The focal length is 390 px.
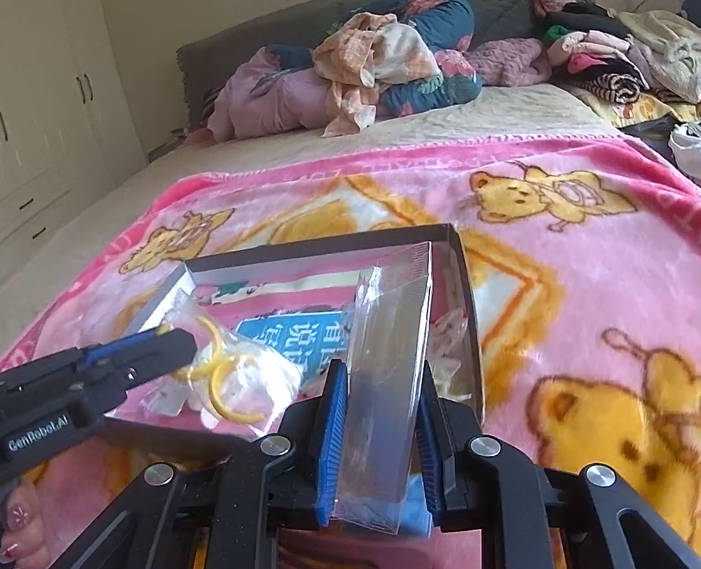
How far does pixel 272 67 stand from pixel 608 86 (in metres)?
1.578

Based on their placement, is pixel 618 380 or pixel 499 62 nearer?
pixel 618 380

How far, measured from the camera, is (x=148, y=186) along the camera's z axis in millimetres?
1216

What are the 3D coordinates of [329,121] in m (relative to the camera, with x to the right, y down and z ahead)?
(-0.073, -0.529, 1.169)

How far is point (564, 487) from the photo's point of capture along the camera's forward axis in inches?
2.56

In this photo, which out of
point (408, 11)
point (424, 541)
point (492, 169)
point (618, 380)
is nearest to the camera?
point (424, 541)

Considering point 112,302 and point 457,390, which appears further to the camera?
point 112,302

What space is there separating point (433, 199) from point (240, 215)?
1.020 ft

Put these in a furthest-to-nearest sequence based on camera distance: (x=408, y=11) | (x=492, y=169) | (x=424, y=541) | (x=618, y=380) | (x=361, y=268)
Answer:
1. (x=408, y=11)
2. (x=492, y=169)
3. (x=361, y=268)
4. (x=618, y=380)
5. (x=424, y=541)

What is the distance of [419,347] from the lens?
109mm

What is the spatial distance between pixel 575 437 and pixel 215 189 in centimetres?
78.8

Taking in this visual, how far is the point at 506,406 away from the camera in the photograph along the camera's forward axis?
211 millimetres

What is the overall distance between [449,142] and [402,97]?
19.29 inches

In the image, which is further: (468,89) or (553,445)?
(468,89)

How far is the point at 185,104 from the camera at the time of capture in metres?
2.345

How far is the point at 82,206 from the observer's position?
214.0cm

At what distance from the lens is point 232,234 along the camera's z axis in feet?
1.803

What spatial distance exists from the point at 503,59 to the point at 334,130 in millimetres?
849

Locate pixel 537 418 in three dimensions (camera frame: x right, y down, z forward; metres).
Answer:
(0.108, 0.079, 0.196)

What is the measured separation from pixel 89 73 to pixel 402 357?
3.152 metres

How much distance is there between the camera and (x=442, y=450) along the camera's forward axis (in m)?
0.079

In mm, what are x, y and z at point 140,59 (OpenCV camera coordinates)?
(-1618, -1662, 2194)

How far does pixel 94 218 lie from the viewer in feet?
3.599
